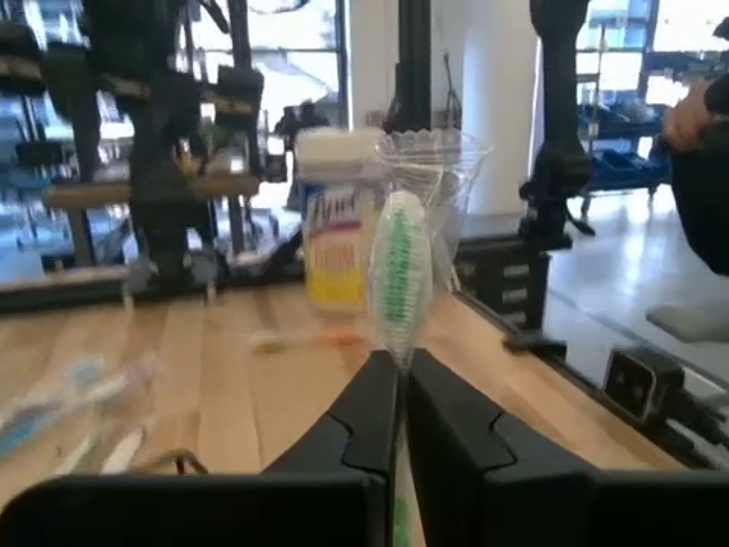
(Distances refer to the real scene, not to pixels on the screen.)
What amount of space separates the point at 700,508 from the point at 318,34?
16.955 ft

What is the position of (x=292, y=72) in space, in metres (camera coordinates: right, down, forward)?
(-0.696, -1.930, 4.713)

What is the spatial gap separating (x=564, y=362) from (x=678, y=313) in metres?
0.373

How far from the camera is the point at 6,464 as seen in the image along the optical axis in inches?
13.75

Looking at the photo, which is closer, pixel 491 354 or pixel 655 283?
pixel 491 354

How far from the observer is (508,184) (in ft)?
14.843

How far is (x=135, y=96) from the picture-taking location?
344mm

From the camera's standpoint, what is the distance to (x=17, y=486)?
32.7cm

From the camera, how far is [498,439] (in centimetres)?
6.6

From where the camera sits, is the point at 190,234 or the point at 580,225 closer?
the point at 190,234

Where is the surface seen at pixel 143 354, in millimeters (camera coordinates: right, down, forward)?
(-233, 86, 512)

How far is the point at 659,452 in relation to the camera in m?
0.345

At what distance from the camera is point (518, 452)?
0.206 ft

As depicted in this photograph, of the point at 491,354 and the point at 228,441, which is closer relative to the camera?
the point at 228,441

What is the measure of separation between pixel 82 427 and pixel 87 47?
0.286 m

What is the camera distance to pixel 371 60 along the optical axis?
469.0cm

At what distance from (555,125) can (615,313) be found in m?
2.266
